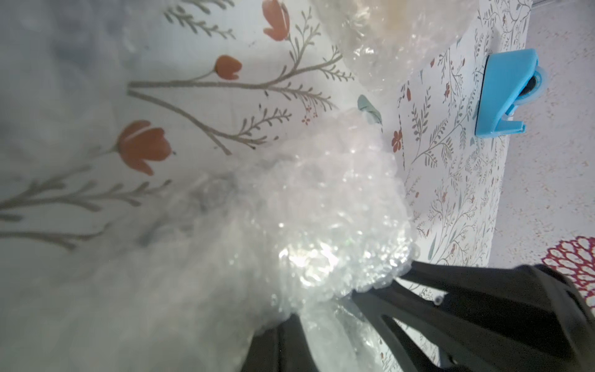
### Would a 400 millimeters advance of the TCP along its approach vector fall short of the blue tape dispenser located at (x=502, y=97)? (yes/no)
No

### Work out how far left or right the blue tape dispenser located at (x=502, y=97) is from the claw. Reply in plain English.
Probably 299 millimeters to the right.

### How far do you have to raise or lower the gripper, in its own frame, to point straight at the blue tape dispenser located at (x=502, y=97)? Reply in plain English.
Jog 59 millimeters up.

